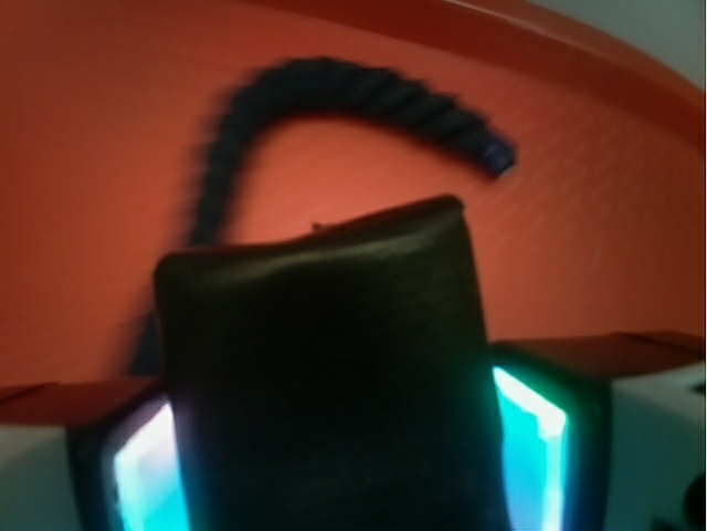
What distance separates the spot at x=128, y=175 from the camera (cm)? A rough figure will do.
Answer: approx. 14 cm
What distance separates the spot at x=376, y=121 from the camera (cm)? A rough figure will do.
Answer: approx. 14 cm
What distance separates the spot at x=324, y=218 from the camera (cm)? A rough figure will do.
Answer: approx. 14 cm
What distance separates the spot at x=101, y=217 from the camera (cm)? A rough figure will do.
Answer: approx. 13 cm
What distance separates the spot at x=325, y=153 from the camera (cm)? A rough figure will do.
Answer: approx. 14 cm
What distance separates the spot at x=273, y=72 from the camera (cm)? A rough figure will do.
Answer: approx. 14 cm
